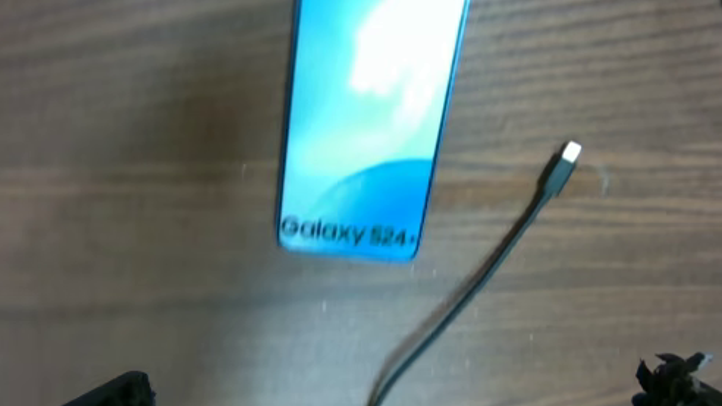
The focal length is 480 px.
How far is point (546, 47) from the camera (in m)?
0.23
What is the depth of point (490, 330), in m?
0.29
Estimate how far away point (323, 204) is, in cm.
23.9
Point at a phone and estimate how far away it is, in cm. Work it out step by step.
Pixel: (379, 21)
Opposite edges: (288, 99), (446, 114)
Size in the image = √((446 − 288)² + (114 − 99)²) = 159 px
Actual size ≈ 7.5 cm
Distance = focal length × actual size ÷ size in the image = 480 × 7.5 ÷ 159 = 22.6 cm
